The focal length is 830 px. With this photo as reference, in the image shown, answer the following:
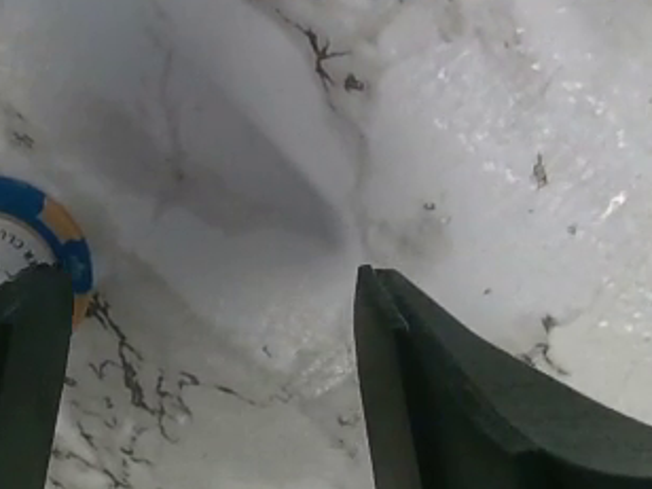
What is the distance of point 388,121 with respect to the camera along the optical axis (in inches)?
6.11

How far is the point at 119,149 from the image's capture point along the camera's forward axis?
149 mm

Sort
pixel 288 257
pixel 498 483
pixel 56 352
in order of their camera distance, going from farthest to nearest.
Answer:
1. pixel 288 257
2. pixel 56 352
3. pixel 498 483

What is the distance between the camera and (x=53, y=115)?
0.145m

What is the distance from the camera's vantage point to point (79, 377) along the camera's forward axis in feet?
0.546

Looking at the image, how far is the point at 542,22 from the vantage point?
0.499 ft

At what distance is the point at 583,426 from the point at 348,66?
0.087m

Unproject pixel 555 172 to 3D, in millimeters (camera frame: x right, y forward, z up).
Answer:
(44, 164, 14)

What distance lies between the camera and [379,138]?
0.156m

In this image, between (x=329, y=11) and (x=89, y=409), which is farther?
(x=89, y=409)

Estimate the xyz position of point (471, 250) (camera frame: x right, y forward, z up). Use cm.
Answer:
(2.8, 16.8, -0.1)

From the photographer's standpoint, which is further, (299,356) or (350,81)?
(299,356)

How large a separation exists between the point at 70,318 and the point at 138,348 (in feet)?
0.054

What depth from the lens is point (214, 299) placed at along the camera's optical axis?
0.164m

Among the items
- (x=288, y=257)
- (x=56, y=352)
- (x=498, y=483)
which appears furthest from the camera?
(x=288, y=257)

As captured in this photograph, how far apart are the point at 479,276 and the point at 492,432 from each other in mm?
94

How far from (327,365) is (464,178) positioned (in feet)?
0.155

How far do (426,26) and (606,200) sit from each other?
5.1cm

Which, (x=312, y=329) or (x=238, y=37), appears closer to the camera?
(x=238, y=37)

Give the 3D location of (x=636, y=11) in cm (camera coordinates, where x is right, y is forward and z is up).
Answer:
(5.6, 15.4, 4.3)

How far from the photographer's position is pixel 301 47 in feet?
0.483

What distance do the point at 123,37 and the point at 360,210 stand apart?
0.055 m

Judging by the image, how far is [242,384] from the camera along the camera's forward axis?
172 mm
